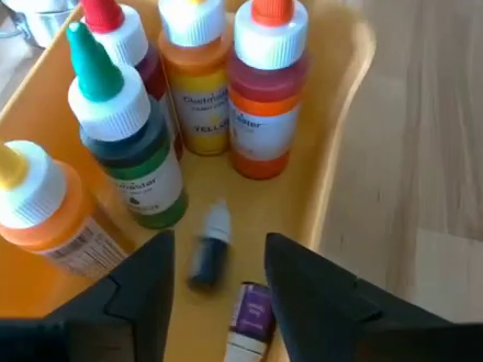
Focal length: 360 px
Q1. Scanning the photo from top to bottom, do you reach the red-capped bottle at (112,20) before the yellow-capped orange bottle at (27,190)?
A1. Yes.

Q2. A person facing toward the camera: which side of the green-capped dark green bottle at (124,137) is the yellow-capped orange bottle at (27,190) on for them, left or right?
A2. Right.

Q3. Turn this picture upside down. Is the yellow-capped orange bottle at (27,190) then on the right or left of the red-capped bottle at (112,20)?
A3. Right.

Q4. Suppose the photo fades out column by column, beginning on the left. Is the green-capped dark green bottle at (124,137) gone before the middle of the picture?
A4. Yes.

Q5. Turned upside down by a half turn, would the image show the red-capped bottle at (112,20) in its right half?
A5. Yes.

